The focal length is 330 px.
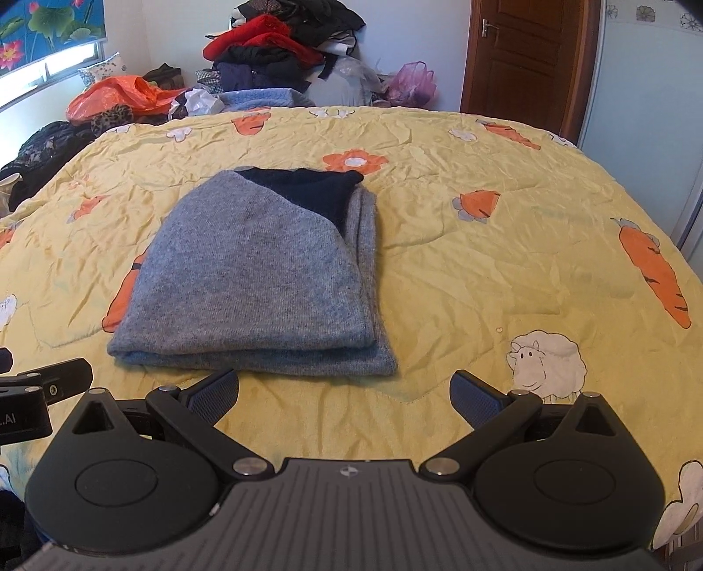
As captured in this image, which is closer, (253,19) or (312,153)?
(312,153)

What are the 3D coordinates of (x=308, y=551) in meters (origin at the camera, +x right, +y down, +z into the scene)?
(-0.006, 0.037, 0.036)

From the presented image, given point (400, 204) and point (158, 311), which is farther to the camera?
point (400, 204)

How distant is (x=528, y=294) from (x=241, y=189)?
0.995 ft

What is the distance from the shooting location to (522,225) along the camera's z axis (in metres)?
0.339

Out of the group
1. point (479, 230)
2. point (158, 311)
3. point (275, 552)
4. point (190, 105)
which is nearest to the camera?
point (275, 552)

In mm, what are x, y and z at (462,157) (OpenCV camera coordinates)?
(191, -226, 489)

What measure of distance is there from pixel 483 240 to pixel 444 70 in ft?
7.463

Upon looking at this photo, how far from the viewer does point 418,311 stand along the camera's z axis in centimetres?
25.1

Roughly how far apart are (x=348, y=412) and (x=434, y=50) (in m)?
2.485

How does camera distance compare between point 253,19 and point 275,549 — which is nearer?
point 275,549

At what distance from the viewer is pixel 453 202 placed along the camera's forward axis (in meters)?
0.363

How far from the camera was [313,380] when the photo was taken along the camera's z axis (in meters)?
0.207

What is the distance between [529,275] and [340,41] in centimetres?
205.9

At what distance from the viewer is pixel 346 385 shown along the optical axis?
0.205 meters

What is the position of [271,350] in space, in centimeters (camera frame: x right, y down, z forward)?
(-4.9, 3.7, 20.5)

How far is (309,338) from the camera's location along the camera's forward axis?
7.75 inches

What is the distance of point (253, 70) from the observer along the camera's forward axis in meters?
1.408

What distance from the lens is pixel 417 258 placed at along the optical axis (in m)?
0.297

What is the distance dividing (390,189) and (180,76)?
2.853m

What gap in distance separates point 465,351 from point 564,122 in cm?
264.4

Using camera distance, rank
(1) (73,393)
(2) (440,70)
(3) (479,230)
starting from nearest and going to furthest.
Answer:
(1) (73,393) < (3) (479,230) < (2) (440,70)

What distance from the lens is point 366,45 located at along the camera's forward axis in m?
1.852
